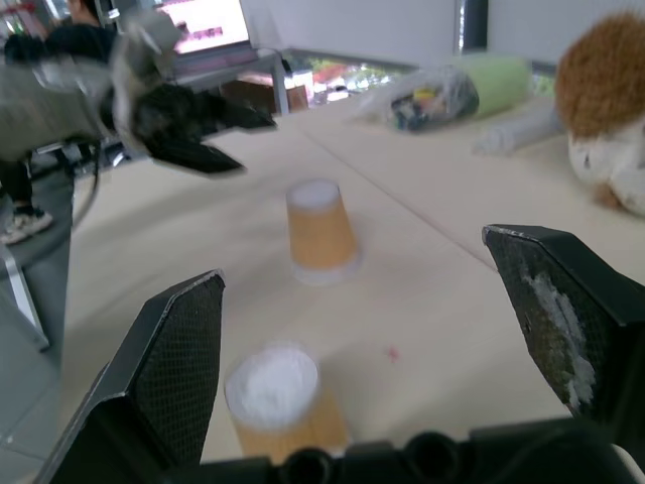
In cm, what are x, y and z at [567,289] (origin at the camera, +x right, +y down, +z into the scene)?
(4.3, 0.8, 6.7)

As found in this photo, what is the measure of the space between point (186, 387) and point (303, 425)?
146 mm

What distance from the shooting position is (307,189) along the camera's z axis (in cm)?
36.6

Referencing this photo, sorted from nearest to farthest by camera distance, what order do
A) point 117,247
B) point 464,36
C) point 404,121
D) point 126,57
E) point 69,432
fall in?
point 69,432
point 126,57
point 117,247
point 404,121
point 464,36

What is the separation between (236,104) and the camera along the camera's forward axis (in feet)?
1.177

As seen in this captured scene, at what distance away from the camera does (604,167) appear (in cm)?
37.8

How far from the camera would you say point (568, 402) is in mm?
71

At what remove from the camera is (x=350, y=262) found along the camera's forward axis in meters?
0.389

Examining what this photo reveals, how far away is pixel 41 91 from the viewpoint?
315 millimetres

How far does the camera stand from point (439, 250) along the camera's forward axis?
16.06 inches

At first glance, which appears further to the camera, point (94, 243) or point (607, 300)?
point (94, 243)

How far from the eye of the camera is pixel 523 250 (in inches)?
3.14

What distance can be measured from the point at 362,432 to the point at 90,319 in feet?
0.925

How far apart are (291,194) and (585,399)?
0.312m

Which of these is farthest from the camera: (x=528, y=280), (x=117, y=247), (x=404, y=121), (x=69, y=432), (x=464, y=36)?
(x=464, y=36)

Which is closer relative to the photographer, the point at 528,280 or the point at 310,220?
the point at 528,280

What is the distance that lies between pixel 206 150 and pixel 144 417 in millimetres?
280

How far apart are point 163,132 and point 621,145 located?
401 millimetres

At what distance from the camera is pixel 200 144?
1.045 feet

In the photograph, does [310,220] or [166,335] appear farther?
[310,220]

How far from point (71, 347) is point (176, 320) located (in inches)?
13.89

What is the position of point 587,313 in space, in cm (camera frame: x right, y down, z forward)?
(4.3, 1.1, 6.3)

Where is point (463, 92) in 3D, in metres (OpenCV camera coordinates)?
(0.225, -0.231, 0.611)
